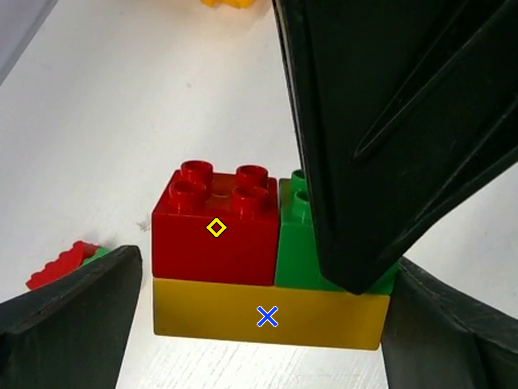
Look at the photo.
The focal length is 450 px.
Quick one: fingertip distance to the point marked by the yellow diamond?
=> Roughly 1.6 inches.
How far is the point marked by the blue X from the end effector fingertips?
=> roughly 1.2 inches
